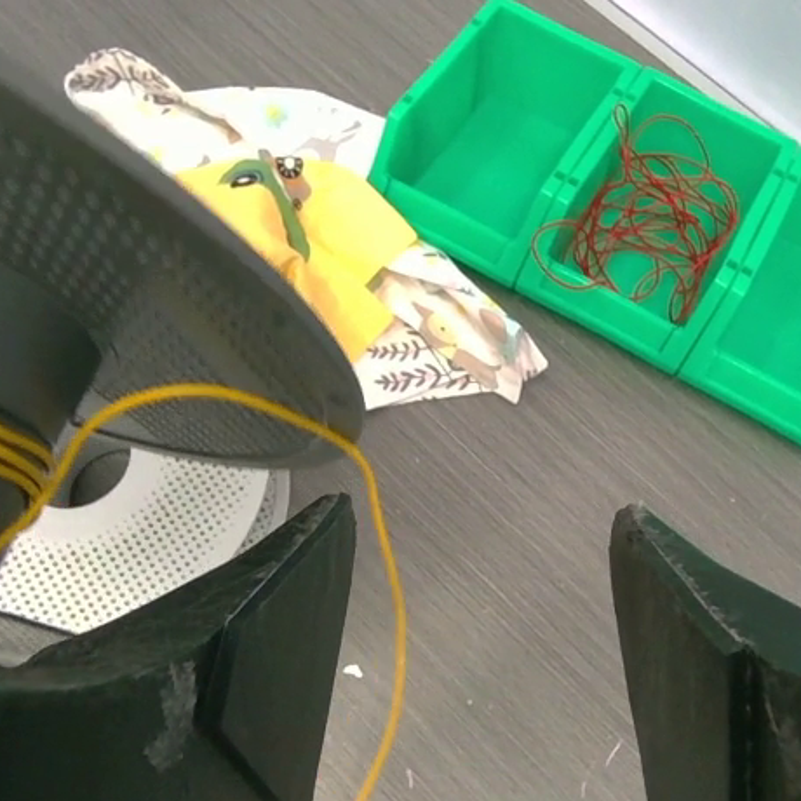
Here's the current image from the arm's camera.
Q1. how far ahead along the gripper direction is the yellow cloth @ (x=357, y=230)
Reply in plain English.
A1. Looks like 33.4 centimetres.

Q2. Sideways adjustment for the yellow cloth @ (x=357, y=230)? Reply in plain English.
A2. Approximately 8.5 centimetres to the left.

